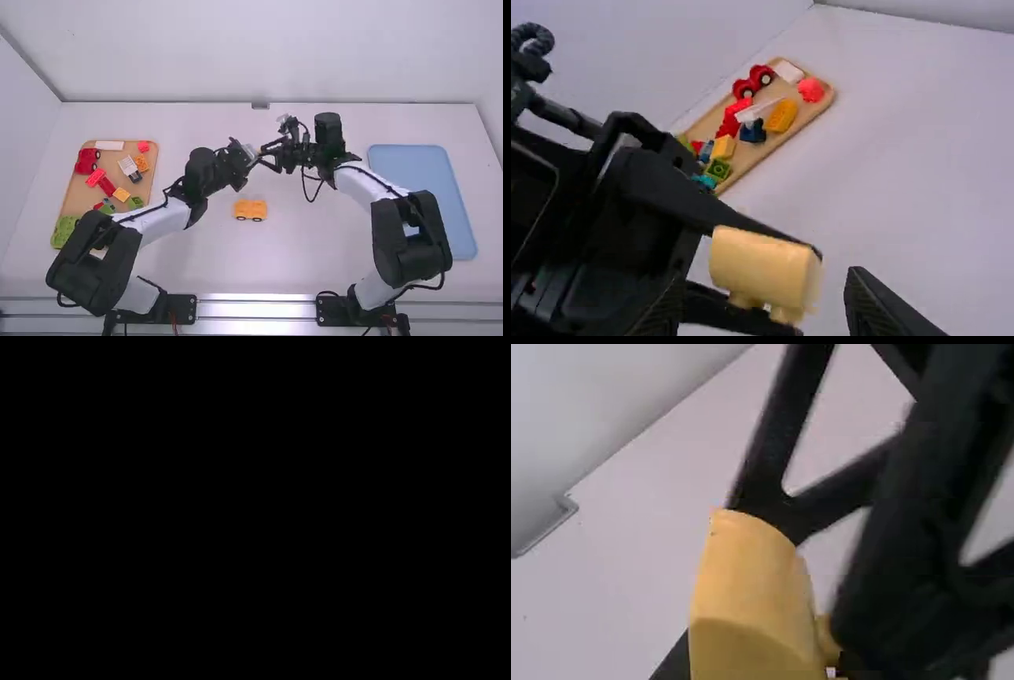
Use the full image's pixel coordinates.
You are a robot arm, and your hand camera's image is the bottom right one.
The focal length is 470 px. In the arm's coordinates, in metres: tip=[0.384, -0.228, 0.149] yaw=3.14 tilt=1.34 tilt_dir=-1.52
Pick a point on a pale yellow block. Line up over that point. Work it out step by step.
Pale yellow block: pixel (756, 641)
Going straight down, the gripper lands at: (779, 633)
Error right in the picture: about 0.003 m
Error up in the picture: about -0.018 m
Picture right, in the arm's axes = (cos(yaw), sin(yaw)) = (cos(3.14), sin(3.14)) = (-1.000, 0.002)
Picture up, in the arm's axes = (-sin(yaw), cos(yaw)) = (-0.002, -1.000)
Move = error right * picture right + error up * picture up = 0.003 * (-1.000, 0.002) + (-0.018) * (-0.002, -1.000) = (-0.003, 0.018) m
Goal = tip + move = (0.384, -0.228) + (-0.003, 0.018) = (0.381, -0.210) m
Distance to move = sqrt((-0.003)^2 + 0.018^2) = 0.018 m
Lined up to begin with (within 0.02 m)? 0.018 < 0.02, so yes
